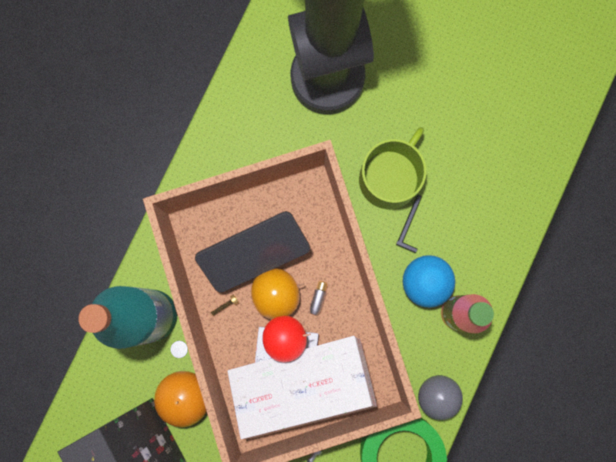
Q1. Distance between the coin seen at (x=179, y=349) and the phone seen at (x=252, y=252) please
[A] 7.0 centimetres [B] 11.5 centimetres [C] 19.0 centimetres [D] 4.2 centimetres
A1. C

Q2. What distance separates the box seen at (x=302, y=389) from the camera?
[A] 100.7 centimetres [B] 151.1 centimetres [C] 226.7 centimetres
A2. A

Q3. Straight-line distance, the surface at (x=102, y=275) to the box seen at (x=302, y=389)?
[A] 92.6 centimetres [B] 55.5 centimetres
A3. A

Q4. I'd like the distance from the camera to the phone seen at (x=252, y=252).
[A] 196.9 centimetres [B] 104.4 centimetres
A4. B

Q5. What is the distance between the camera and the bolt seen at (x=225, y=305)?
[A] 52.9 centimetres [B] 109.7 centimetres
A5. B

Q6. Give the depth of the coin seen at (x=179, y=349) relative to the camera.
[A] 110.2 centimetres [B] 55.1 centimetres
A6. A

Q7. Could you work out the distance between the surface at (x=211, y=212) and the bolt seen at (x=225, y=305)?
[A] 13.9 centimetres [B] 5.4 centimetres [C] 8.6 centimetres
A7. A

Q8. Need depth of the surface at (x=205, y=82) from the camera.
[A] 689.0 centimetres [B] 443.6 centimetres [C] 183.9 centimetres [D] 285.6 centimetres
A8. C

